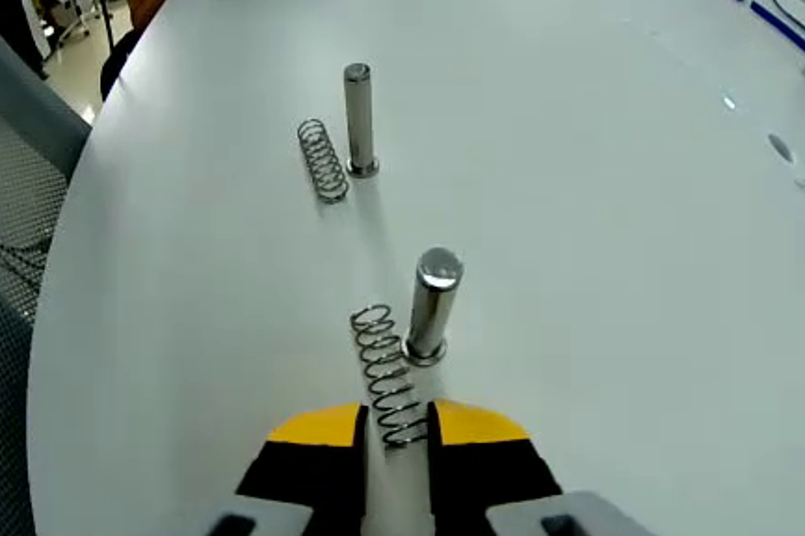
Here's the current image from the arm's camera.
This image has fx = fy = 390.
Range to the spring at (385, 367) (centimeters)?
Its depth is about 13 centimetres.
